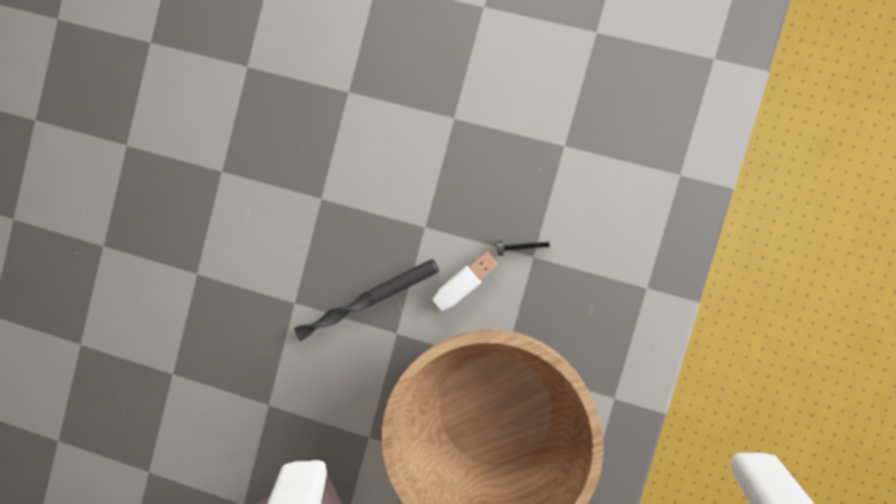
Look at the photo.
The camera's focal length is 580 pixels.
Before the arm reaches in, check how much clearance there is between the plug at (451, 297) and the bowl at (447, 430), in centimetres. 1.8 centimetres
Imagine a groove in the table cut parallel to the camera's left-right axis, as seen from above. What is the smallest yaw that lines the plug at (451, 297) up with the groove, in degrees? 40°
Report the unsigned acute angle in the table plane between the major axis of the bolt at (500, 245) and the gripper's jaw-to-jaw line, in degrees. 4°
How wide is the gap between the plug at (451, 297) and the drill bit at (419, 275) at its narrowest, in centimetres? 0.6 centimetres
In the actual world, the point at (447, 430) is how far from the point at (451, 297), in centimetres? 6.6 centimetres
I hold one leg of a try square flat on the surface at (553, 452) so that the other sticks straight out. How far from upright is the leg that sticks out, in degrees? 59°
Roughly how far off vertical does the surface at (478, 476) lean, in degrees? 33°
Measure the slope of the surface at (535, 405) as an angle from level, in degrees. 0°
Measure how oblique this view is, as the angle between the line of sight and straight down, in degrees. 8°
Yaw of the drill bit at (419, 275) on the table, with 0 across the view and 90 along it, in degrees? 27°
